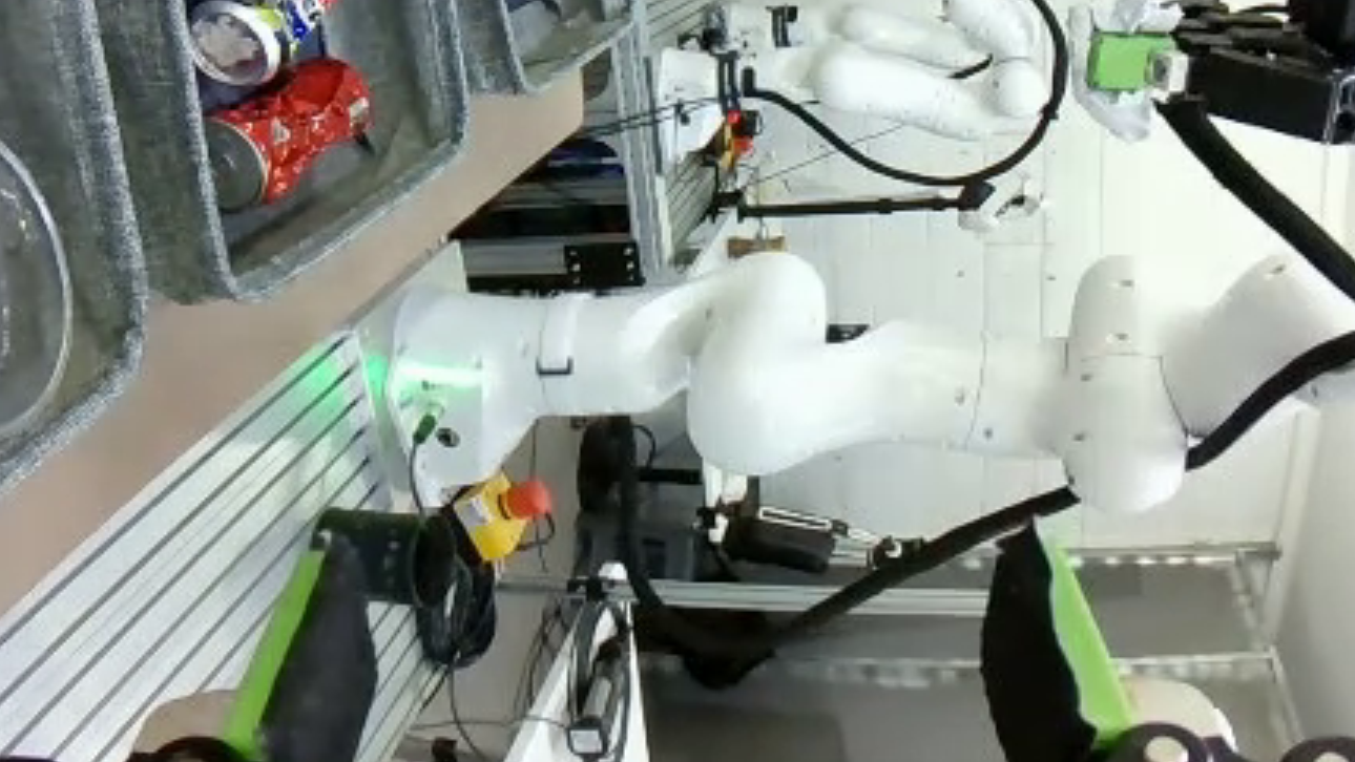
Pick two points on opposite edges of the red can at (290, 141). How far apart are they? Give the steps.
True span ≈ 4.8 cm
Opposite edges: (263, 92), (307, 172)
Span in the image = √((307 - 263)² + (172 - 92)²) = 91 px
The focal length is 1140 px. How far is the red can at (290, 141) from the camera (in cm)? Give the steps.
Depth = focal length · true span / span in the image = 1140 · 4.8 / 91 = 60.1 cm
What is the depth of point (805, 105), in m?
2.272
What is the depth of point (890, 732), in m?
3.346
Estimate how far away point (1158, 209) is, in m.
3.638
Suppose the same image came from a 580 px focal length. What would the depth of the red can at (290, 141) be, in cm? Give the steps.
Depth = focal length · true span / span in the image = 580 · 4.8 / 91 = 30.6 cm
